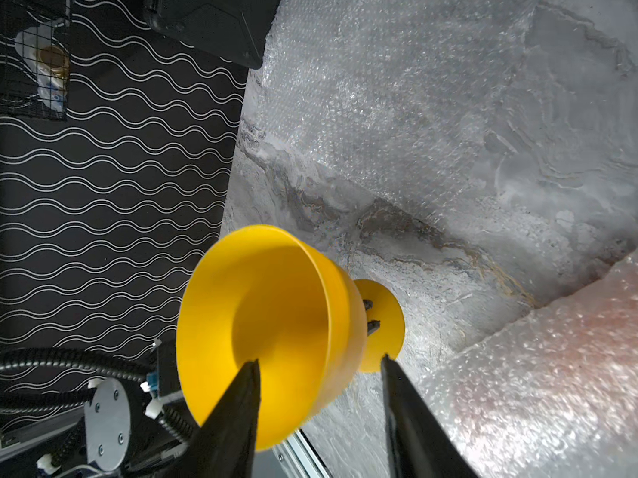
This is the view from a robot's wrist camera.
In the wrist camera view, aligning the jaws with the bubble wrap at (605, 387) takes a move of 18.2 cm right and 8.9 cm down.
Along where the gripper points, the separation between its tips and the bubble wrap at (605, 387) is 6.1 cm.
